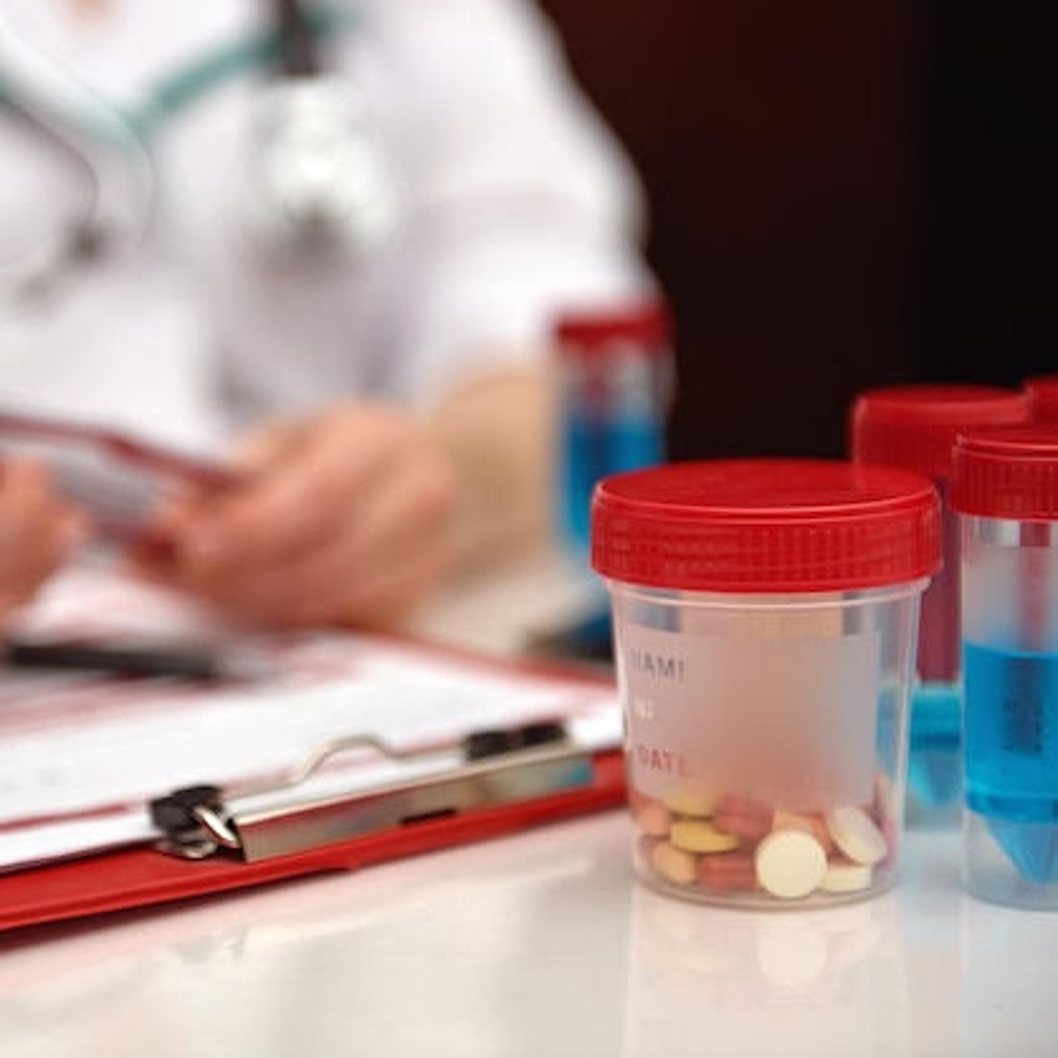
Estimate the actual length of the plastic pill container at 768,672.
(A) 4.7 centimetres (B) 8.7 centimetres
Answer:
B
From this photo, how wide is the plastic pill container at 768,672?
(A) 3.9 centimetres (B) 2.8 centimetres (C) 5.6 centimetres
Answer:
C
How about the stethoscope chest piece, does it exceed 3 centimetres across?
(A) Yes (B) No
Answer:
A
Which one is farther, camera-wise: the stethoscope chest piece or the clipboard clip at 373,806?
(A) the clipboard clip (B) the stethoscope chest piece
Answer:
B
The red container lid at 765,525 — real length?
(A) 4.7 centimetres (B) 6.7 centimetres (C) 3.3 centimetres
Answer:
B
What is the true 3D distance from the red container lid at 765,525 to the plastic pill container at 768,672?
(A) 6.2 centimetres (B) 3.1 centimetres (C) 0.7 centimetres (D) 1.5 centimetres
Answer:
B
